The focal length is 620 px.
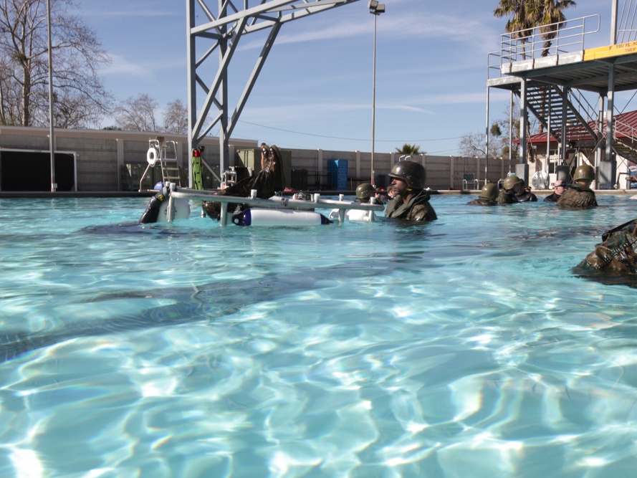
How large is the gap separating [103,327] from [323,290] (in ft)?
5.66

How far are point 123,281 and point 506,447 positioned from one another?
3.74 meters

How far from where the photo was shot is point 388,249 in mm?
7388

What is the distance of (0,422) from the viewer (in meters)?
2.36

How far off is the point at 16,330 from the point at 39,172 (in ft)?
75.7

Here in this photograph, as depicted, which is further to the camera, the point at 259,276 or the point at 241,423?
the point at 259,276

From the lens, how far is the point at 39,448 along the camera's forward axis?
7.05 ft

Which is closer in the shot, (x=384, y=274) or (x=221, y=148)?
(x=384, y=274)

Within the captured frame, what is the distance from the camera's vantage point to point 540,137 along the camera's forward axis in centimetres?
3506

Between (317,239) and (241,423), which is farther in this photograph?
(317,239)

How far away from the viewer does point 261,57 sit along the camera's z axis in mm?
16236

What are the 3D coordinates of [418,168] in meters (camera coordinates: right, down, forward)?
(1.64, -1.17, 10.15)

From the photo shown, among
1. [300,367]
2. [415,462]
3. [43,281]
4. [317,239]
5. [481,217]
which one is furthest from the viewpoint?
[481,217]

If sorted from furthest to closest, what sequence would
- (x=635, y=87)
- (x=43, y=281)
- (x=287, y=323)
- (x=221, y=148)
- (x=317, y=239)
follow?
1. (x=635, y=87)
2. (x=221, y=148)
3. (x=317, y=239)
4. (x=43, y=281)
5. (x=287, y=323)

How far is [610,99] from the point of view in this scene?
22.3 m

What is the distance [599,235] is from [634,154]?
21.8 metres

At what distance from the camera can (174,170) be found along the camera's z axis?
84.5 feet

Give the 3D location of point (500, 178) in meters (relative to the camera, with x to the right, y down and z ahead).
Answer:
(11.49, -3.85, 39.02)

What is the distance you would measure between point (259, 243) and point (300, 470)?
5929 millimetres

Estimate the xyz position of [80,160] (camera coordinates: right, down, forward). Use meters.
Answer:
(-10.08, -3.34, 25.99)

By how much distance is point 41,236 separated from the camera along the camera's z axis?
8859mm

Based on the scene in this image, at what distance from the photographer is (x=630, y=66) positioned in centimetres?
2324

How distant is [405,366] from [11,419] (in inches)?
68.0
